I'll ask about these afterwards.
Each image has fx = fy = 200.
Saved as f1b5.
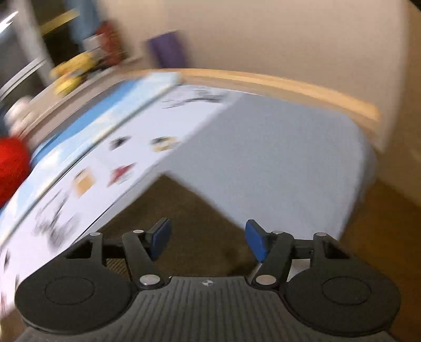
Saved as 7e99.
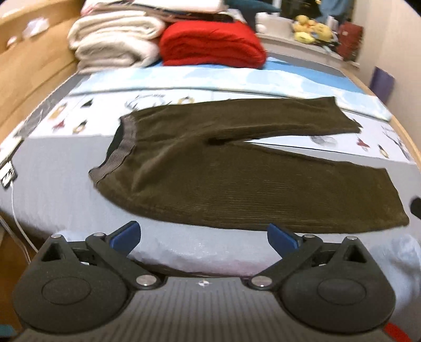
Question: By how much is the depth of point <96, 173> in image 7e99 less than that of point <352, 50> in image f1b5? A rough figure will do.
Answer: 15 cm

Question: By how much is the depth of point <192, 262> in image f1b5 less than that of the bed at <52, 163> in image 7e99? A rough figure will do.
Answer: 21 cm

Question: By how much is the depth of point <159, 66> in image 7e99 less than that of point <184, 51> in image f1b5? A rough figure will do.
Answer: 24 cm

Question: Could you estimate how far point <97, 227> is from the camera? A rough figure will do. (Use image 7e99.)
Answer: 35 cm

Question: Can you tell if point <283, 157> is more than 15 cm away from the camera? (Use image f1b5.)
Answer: Yes

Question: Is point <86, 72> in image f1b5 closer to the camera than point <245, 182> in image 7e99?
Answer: No

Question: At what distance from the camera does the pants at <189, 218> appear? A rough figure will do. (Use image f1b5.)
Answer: 31 cm

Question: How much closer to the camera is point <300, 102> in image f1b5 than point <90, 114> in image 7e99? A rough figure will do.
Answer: 17 cm

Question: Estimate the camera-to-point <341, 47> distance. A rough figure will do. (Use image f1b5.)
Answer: 57 cm

